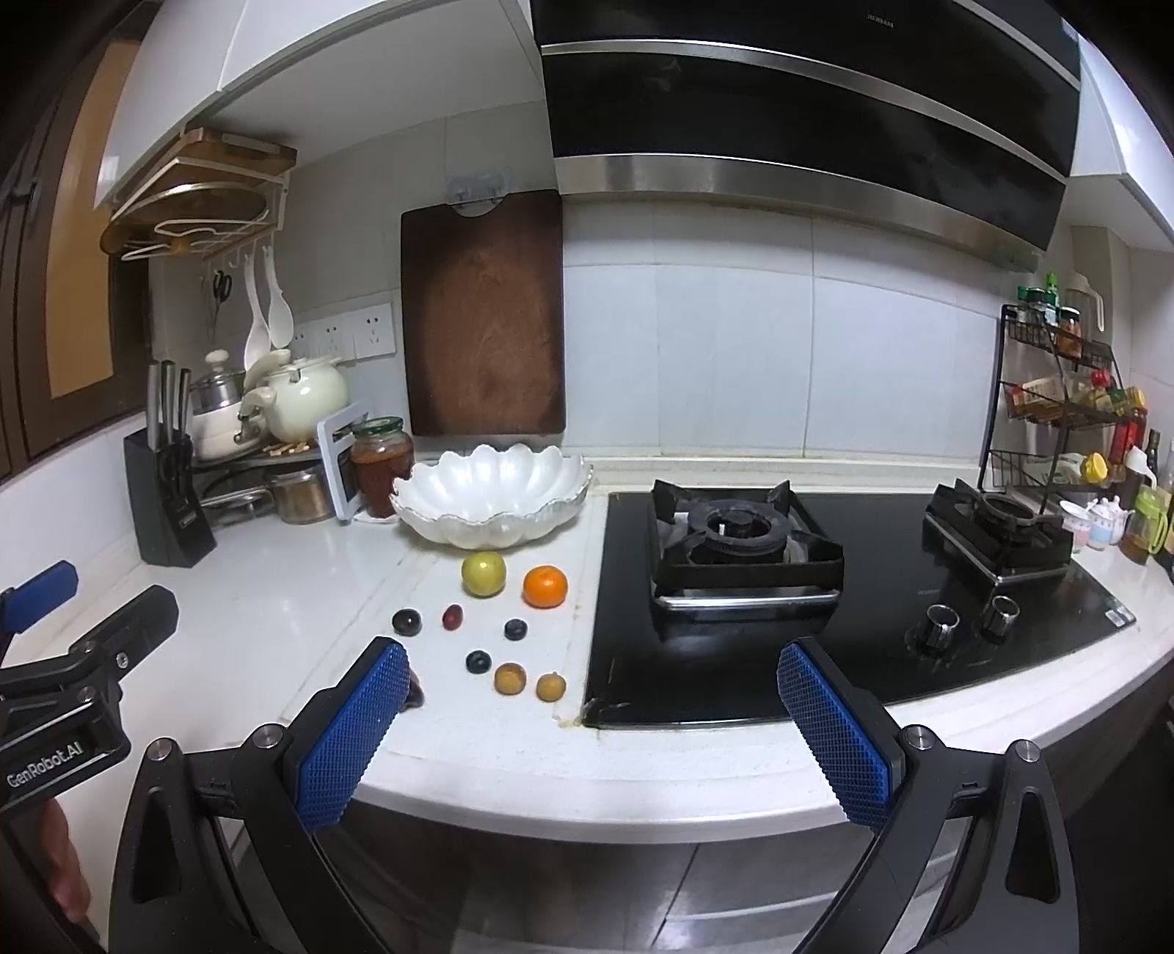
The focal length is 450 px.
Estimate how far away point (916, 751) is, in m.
0.057
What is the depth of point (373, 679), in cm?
8.5
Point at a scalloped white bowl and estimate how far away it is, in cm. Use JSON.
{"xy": [491, 498], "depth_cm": 69.7}
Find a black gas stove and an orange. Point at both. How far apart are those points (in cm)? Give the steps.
Black gas stove: at (711, 581), depth: about 42.1 cm
Orange: at (544, 588), depth: about 43.8 cm
Difference in the image plane: about 16.2 cm
Depth difference = 43.8 - 42.1 = 1.7 cm
Straight-line distance = sqrt(difference in the image plane^2 + depth difference^2) = sqrt(16.2^2 + 1.7^2) = 16.3 cm
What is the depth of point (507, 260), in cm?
60.4
